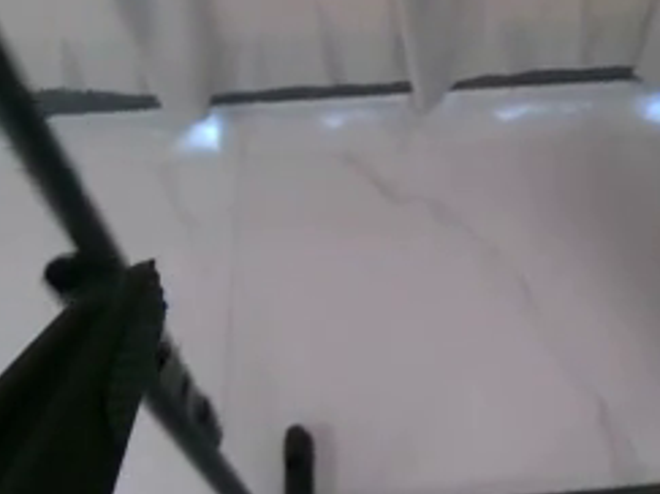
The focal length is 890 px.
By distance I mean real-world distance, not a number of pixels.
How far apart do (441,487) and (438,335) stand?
223 mm

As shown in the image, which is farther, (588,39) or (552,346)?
(588,39)

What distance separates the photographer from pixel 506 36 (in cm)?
141.2

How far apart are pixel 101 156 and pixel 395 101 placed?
0.482 metres

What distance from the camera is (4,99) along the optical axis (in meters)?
0.394

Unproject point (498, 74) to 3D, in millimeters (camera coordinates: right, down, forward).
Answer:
(280, -281, 1446)

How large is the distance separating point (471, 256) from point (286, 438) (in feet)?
1.269

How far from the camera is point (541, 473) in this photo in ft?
3.629

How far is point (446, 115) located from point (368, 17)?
200mm

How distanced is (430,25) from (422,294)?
0.408 m

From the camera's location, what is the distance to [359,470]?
1138 mm

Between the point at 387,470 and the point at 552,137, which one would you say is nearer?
the point at 387,470

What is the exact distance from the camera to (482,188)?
1363mm

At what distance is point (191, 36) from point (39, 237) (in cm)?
38.3

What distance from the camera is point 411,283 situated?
4.218 ft

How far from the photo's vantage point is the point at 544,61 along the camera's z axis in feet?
4.695

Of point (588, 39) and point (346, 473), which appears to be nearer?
point (346, 473)

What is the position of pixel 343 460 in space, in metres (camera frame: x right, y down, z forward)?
(0.021, 0.282, 1.150)

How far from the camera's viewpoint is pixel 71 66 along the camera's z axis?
4.861ft

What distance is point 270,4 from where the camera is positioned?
1.383 metres

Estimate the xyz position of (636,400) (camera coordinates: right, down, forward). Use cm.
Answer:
(41.7, 20.8, 114.4)
